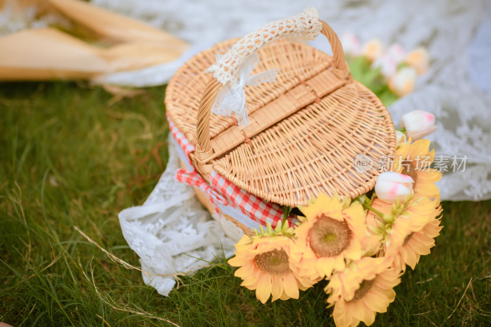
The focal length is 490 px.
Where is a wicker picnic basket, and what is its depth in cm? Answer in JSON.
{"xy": [279, 120], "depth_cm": 84.1}
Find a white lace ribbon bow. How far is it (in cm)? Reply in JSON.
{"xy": [237, 91], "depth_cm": 72.3}
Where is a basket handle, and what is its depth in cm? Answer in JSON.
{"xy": [248, 48], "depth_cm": 70.9}
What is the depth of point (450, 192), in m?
0.99
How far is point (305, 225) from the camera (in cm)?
68.5
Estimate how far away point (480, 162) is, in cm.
100.6
